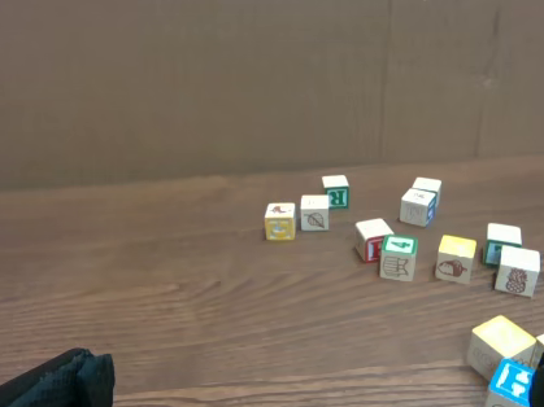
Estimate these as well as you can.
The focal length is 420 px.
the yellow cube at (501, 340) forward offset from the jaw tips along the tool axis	14.7 cm
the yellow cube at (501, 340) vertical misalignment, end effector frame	down: 12.0 cm
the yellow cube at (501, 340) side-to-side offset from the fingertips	right: 13.1 cm
